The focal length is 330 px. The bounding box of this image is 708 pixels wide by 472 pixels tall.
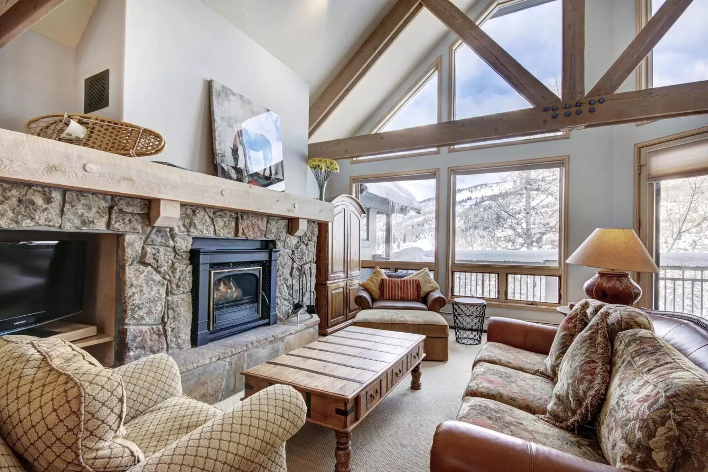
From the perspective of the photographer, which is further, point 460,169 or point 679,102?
point 460,169

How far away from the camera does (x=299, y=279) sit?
3893 millimetres

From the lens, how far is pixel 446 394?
273cm

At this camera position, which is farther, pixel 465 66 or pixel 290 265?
pixel 465 66

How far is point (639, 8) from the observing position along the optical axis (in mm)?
3885

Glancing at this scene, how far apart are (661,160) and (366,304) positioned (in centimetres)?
361

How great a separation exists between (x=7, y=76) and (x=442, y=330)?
159 inches

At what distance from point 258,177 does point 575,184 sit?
4.06m

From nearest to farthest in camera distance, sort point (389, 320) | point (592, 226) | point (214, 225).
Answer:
1. point (214, 225)
2. point (389, 320)
3. point (592, 226)

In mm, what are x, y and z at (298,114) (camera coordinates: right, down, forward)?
(-660, -1430, 3910)

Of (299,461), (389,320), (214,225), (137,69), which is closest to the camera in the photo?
(299,461)

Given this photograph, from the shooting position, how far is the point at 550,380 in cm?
200

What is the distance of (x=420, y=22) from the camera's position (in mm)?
4535

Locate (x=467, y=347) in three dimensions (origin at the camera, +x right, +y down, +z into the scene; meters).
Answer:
(1.40, 1.37, 4.08)

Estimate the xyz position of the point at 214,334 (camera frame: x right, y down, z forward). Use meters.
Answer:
(-1.16, 0.81, 2.73)

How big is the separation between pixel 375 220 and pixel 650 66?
3979mm

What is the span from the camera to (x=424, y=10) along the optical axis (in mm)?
4395

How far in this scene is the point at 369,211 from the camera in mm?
5891

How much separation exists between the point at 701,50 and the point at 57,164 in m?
5.37

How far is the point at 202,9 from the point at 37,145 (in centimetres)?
184

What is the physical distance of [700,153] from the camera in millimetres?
3160

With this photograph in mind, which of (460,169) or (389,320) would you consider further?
(460,169)

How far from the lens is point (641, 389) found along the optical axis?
1113 millimetres
